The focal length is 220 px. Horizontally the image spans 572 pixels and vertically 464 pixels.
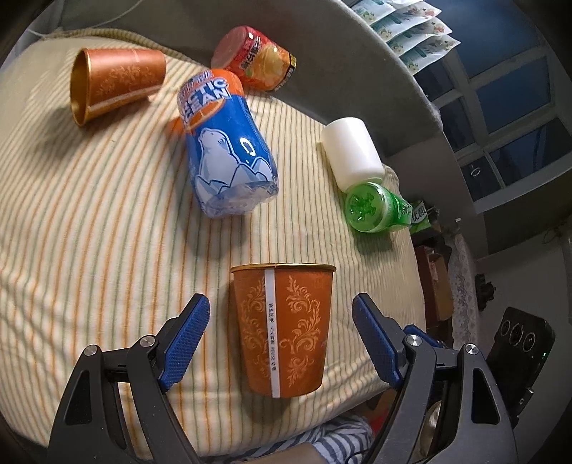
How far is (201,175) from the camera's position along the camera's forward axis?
0.439 feet

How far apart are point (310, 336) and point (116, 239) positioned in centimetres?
14.2

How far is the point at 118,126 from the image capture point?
0.456 feet

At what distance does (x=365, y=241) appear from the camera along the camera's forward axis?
0.300 metres

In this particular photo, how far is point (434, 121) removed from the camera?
36.5 cm

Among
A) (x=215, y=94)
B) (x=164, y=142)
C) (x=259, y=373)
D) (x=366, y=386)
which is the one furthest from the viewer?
(x=366, y=386)

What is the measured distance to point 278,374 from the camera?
0.364 feet

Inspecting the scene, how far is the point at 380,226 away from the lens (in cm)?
25.8

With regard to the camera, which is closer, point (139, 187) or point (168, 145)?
point (139, 187)

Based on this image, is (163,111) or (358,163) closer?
(163,111)

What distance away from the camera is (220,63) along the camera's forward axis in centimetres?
21.0

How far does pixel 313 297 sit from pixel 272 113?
0.848 ft

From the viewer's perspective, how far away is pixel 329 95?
34.3cm

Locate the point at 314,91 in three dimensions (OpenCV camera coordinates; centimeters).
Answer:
(5.9, -26.7, 33.6)

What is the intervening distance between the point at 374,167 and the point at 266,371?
0.259 metres

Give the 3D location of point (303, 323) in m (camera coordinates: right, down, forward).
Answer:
(0.012, 0.048, 0.116)

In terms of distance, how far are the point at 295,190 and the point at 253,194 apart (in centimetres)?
10.8

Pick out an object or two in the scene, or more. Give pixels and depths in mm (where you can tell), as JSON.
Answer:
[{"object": "green bottle", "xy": [375, 207], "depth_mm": 253}, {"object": "white cup", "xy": [352, 152], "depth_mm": 261}, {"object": "red-orange snack pack", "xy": [257, 57], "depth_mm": 203}, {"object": "blue Arctic Ocean bottle", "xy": [223, 142], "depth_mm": 132}, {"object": "orange paper cup", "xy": [284, 329], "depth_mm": 114}, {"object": "striped cushion", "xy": [89, 213]}]
